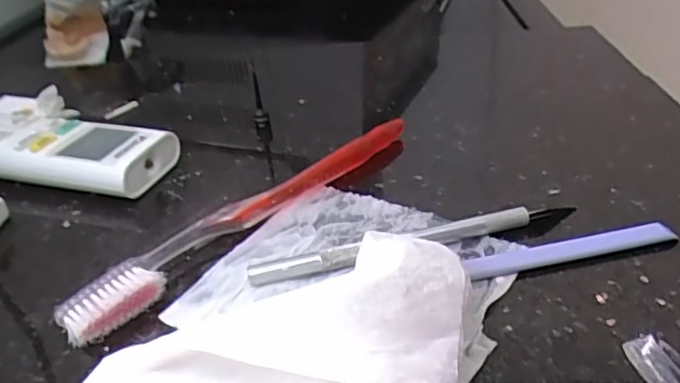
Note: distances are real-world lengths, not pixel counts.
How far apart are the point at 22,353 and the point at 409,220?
0.157 meters

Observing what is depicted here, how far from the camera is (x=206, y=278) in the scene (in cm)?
22.4

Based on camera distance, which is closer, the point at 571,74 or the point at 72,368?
the point at 72,368

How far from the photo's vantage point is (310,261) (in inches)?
8.63

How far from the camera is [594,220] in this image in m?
0.238

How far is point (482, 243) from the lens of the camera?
228 mm

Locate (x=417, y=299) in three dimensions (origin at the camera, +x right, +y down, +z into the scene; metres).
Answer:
(0.023, 0.033, 0.171)

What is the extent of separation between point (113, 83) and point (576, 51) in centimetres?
39.0

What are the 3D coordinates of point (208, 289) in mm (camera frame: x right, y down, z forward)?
(-51, 38, 221)

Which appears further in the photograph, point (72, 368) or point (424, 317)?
point (72, 368)

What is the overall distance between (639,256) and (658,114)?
0.129m

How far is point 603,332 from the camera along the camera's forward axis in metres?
0.187

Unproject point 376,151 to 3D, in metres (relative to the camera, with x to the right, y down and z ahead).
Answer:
(0.019, -0.021, 0.298)

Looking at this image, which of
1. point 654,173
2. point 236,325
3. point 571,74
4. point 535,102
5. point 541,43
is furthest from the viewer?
point 535,102

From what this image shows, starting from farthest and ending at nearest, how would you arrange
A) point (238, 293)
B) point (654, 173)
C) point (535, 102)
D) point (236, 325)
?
point (535, 102)
point (654, 173)
point (238, 293)
point (236, 325)

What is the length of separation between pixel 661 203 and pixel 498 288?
91 millimetres

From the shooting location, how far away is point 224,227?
247 millimetres

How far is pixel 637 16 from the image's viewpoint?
1286 mm

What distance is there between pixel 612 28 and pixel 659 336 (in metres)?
1.271

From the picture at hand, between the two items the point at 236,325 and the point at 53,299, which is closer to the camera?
the point at 236,325

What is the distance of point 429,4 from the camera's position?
76.1 cm

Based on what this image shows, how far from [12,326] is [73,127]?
0.435 feet

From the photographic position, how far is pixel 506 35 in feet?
3.021
